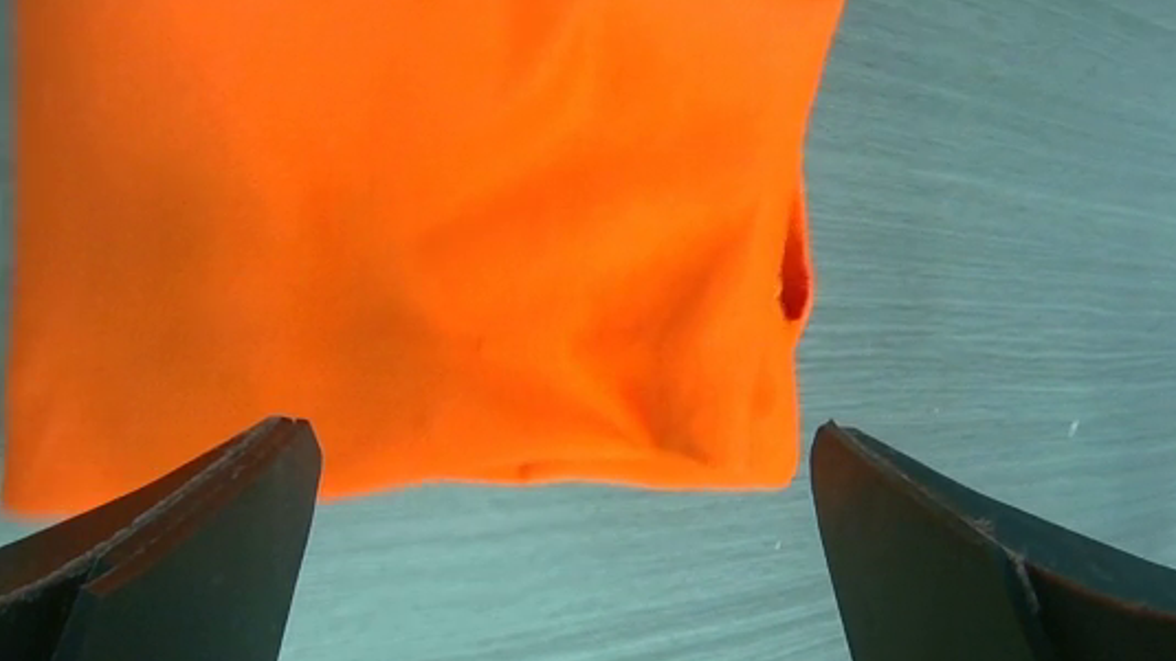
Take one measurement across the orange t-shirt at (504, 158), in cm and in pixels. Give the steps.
True size ≈ 17.7 cm
Edge pixels: (18, 158), (801, 158)
Size in the image = 801 - 18 = 783 px
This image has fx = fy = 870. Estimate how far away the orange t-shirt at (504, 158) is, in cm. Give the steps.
Depth = focal length · true size / size in the image = 870 · 17.7 / 783 = 19.7 cm
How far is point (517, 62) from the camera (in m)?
0.19
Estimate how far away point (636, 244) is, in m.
0.21
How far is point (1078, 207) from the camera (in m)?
0.38
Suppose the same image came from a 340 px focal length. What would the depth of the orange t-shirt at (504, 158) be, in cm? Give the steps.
Depth = focal length · true size / size in the image = 340 · 17.7 / 783 = 7.7 cm
